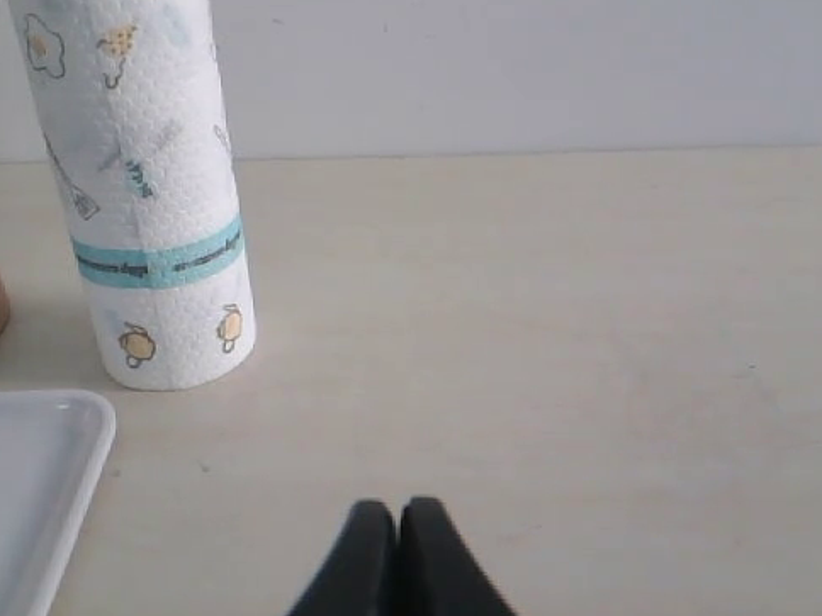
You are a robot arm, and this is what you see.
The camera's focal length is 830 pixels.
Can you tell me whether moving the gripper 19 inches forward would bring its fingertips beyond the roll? Yes
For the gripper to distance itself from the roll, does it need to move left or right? Right
